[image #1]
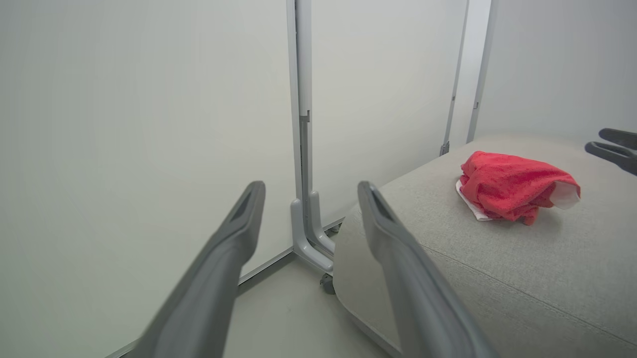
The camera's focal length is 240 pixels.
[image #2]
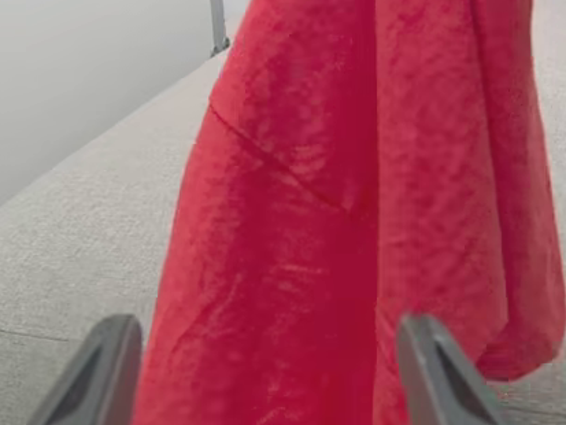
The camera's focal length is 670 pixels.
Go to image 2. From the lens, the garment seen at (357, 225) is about 20 cm away.
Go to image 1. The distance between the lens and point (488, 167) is 39 cm.
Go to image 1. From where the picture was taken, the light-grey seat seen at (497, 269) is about 33 cm away.
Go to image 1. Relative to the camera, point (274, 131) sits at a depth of 64 cm.
